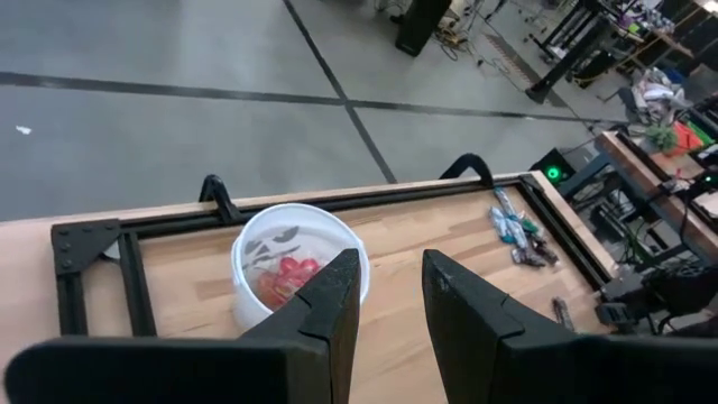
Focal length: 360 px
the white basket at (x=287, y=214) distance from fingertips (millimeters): 334
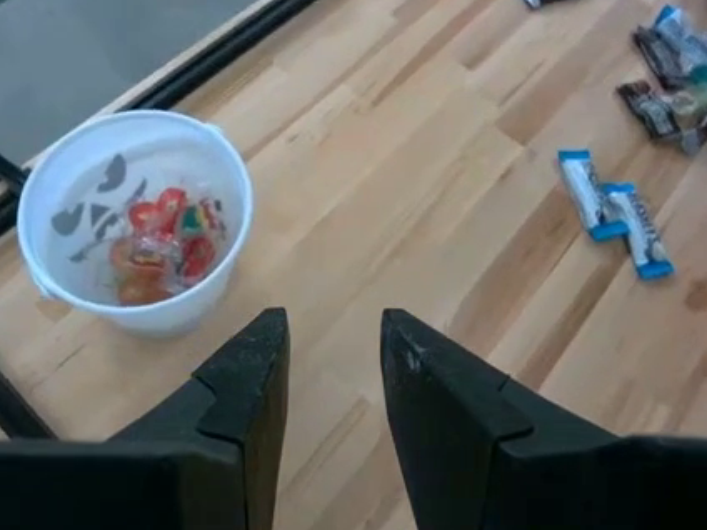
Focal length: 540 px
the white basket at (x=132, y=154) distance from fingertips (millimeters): 332
